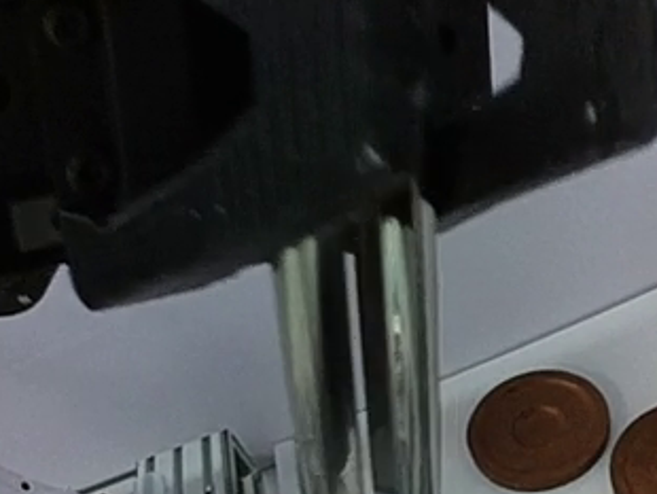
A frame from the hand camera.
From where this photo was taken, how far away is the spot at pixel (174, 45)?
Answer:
The depth is 0.093 metres.
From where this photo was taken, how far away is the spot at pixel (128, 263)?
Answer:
The depth is 0.098 metres.
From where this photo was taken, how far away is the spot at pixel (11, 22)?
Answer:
The depth is 0.107 metres.
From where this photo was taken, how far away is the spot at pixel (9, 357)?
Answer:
The depth is 0.560 metres.
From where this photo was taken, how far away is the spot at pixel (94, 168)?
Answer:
The depth is 0.105 metres.
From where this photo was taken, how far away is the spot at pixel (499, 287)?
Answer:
The depth is 0.578 metres.
